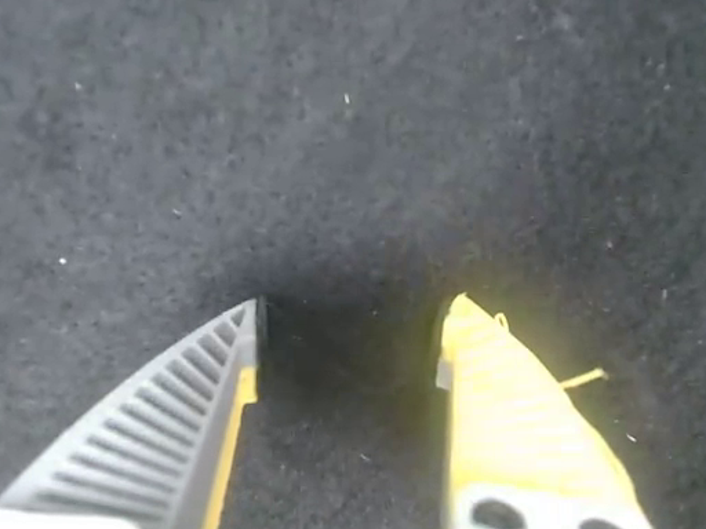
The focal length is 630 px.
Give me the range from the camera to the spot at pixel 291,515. 14.2 cm, roughly.
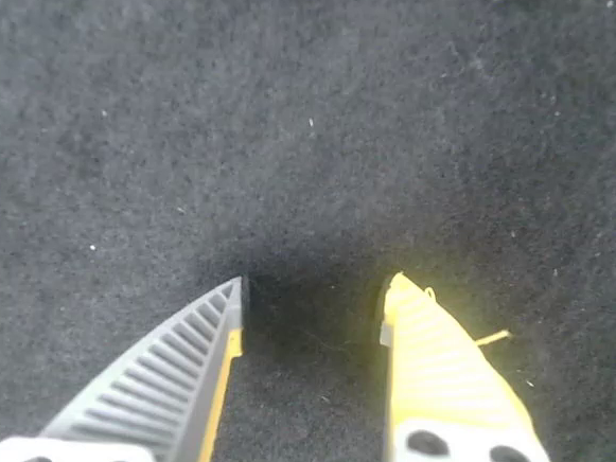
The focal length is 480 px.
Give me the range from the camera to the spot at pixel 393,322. 10.5 cm, roughly.
